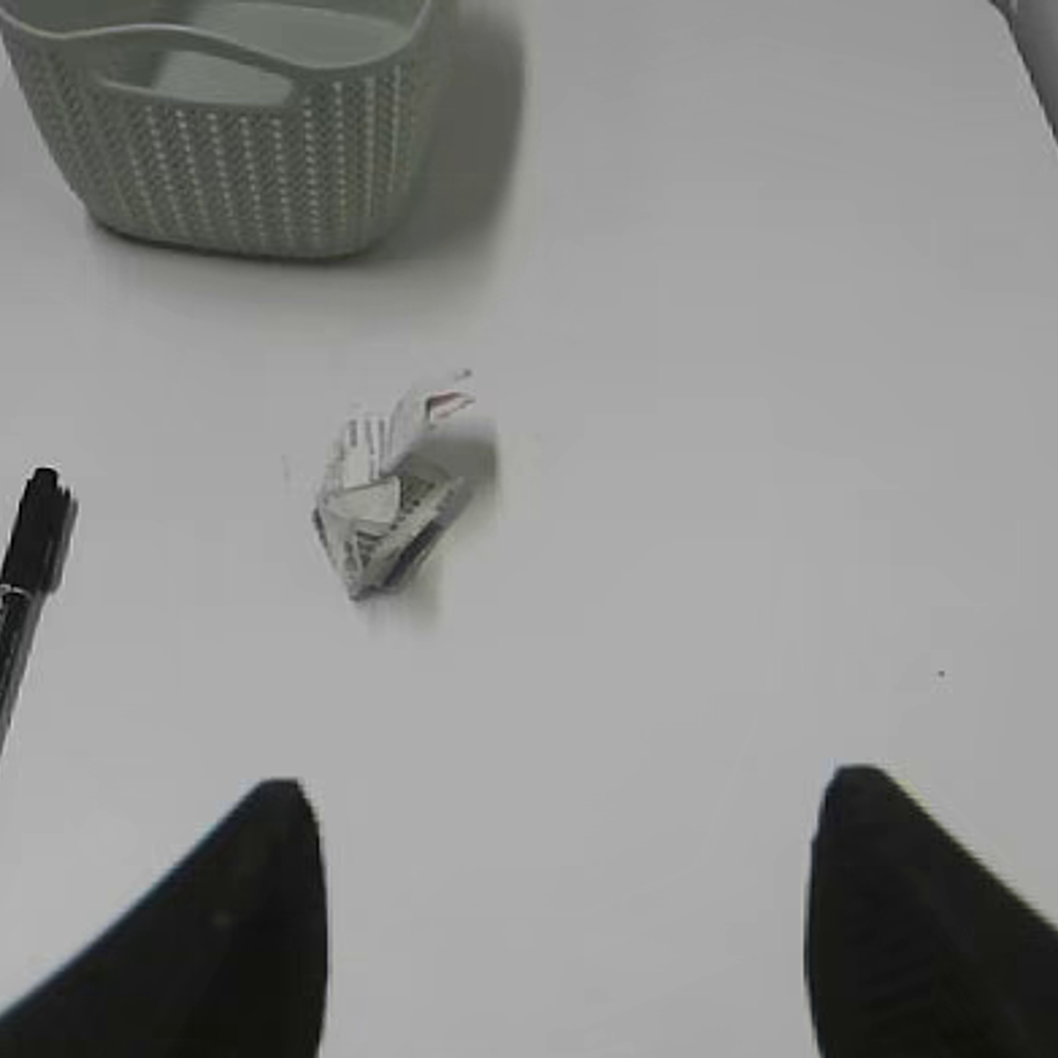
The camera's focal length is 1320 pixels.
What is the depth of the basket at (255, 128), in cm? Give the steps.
Real span ≈ 13.4 cm
Edges: (39, 128), (431, 128)
Span in pixels = 431 − 39 = 392 px
Distance = focal length × real span / span in pixels = 1320 × 13.4 / 392 = 45.1 cm
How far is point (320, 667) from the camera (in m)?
0.397
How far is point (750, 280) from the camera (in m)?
0.522
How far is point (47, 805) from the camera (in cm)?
36.2
